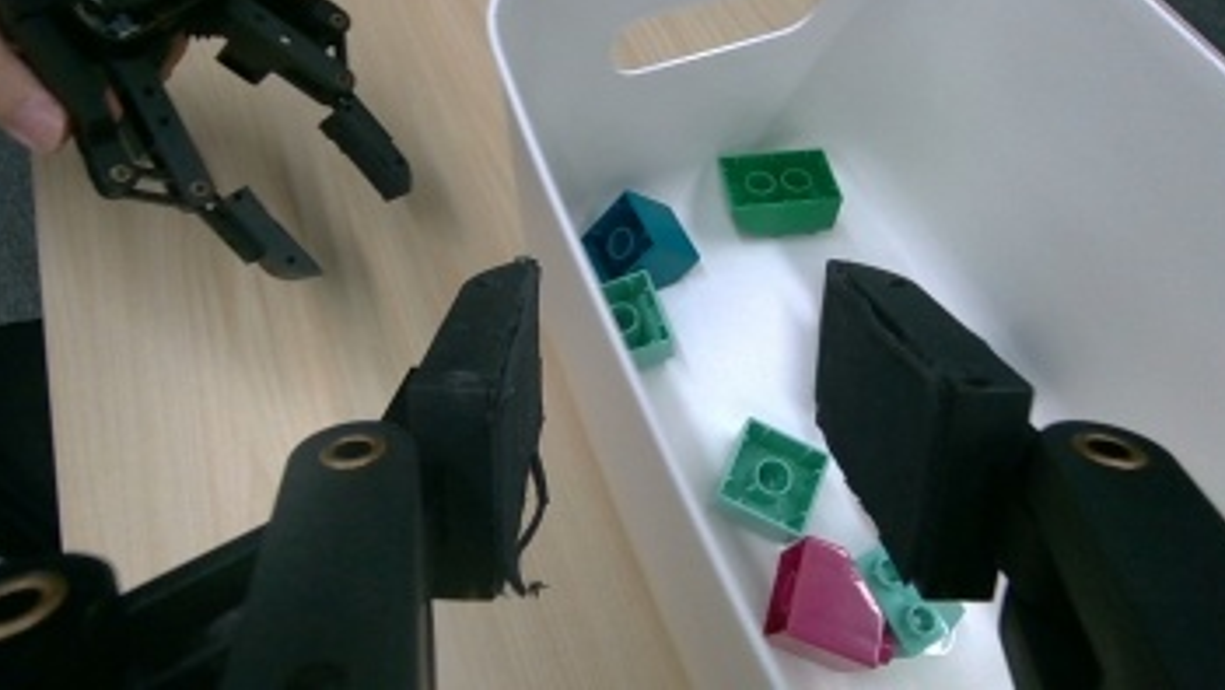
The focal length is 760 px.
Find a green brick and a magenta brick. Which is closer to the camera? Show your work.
Green brick: pixel (782, 190), depth ~ 32.4 cm
Magenta brick: pixel (827, 600), depth ~ 23.4 cm
Compare the depths: 23.4 < 32.4
Answer: magenta brick
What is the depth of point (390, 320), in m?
0.315
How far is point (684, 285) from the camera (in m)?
0.323
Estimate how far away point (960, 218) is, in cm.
30.8
